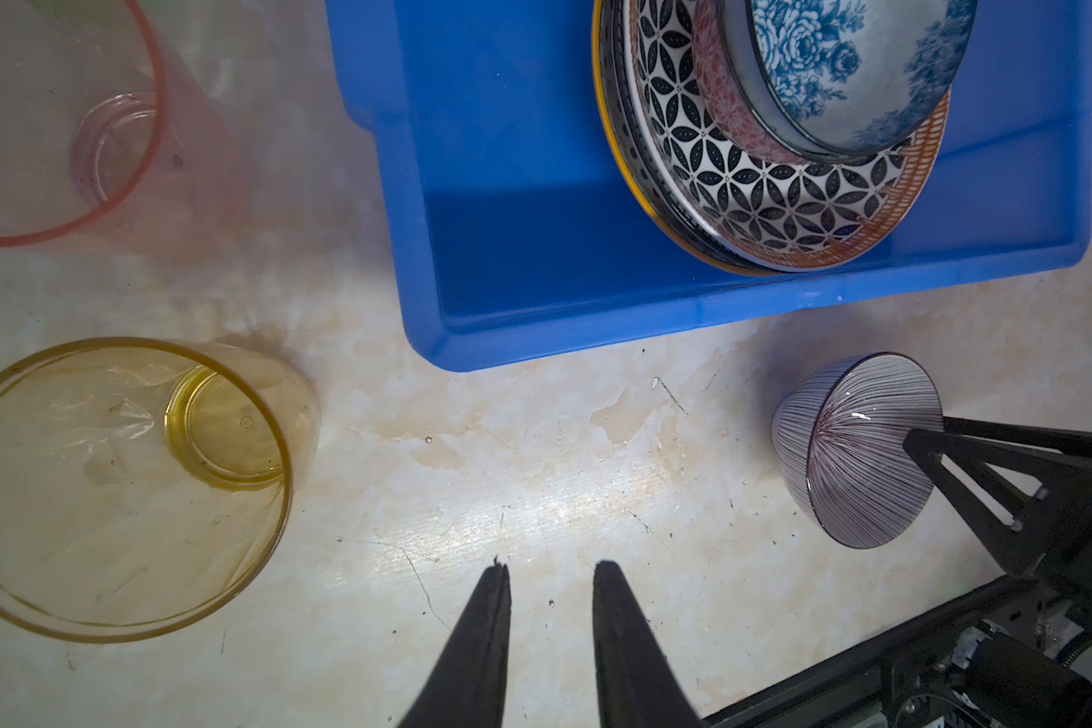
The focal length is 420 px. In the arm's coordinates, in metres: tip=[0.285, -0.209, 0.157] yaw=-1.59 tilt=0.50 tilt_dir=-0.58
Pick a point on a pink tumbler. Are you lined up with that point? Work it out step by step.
Pink tumbler: at (55, 123)
Spot straight below the gripper: (470, 439)
Offset right in the picture ≈ -0.174 m
Offset up in the picture ≈ 0.139 m
Picture right, in the arm's axes = (cos(yaw), sin(yaw)) = (cos(-1.59), sin(-1.59)) = (-0.019, -1.000)
Picture up, in the arm's axes = (-sin(yaw), cos(yaw)) = (1.000, -0.019)
Move = offset right * picture right + offset up * picture up = -0.174 * (-0.019, -1.000) + 0.139 * (1.000, -0.019) = (0.142, 0.171) m
New position = tip + move = (0.285, -0.209) + (0.142, 0.171) = (0.427, -0.038) m
Length of the move = sqrt(0.142^2 + 0.171^2) = 0.222 m
Lined up (within 0.02 m)? 0.222 >= 0.02, so no
